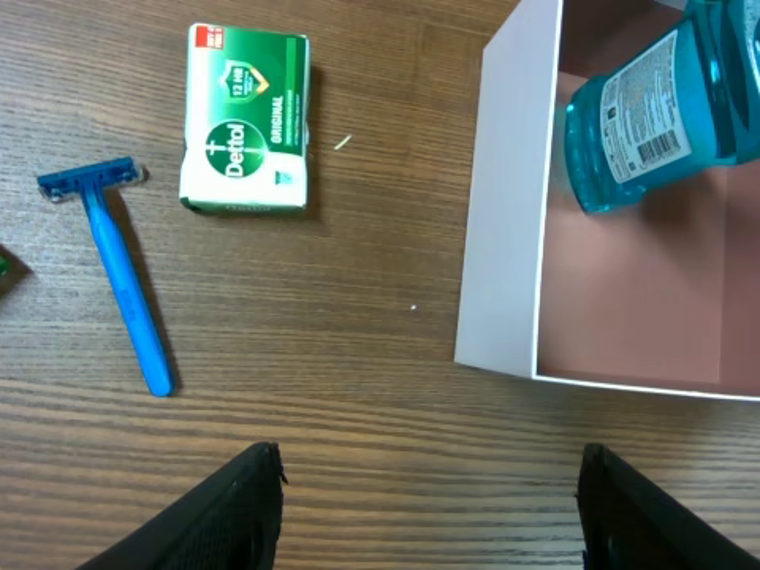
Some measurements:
Relative to the gripper, the teal bottle is on the right.
Taken left-right from the claw, the blue razor is located 15.9 centimeters left.
In this image, the depth of the blue razor is roughly 23.4 centimeters.
Moving straight along its axis, the tool tip reaches the level of the teal bottle after 16.4 centimeters.
